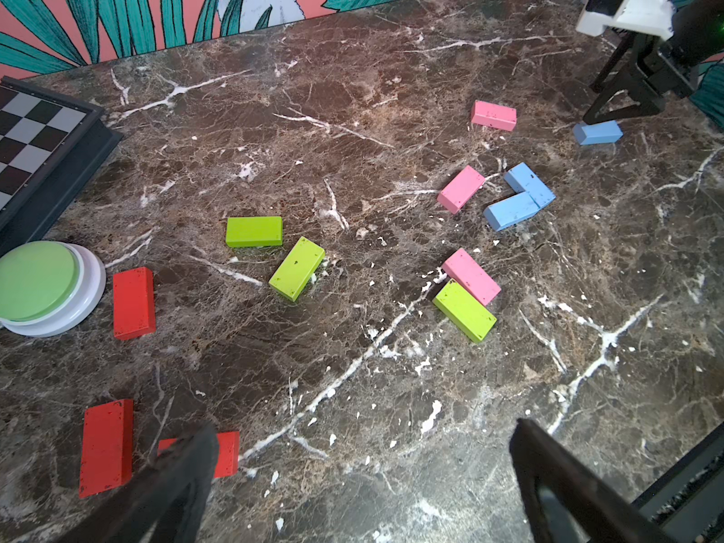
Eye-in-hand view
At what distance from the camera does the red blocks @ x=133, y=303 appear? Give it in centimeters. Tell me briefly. Approximately 29 cm.
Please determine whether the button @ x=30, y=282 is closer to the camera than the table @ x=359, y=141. Yes.
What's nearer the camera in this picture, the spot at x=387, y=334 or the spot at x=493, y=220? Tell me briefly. The spot at x=387, y=334, by the look of it.
